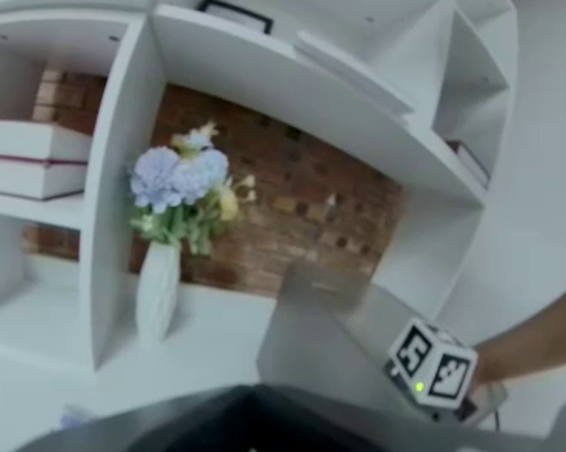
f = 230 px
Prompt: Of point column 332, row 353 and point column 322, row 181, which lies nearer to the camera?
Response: Point column 332, row 353.

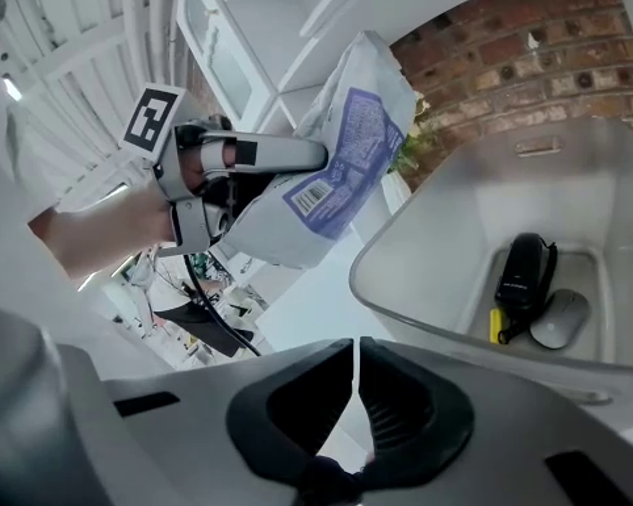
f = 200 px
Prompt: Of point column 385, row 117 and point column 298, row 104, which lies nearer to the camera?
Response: Point column 385, row 117.

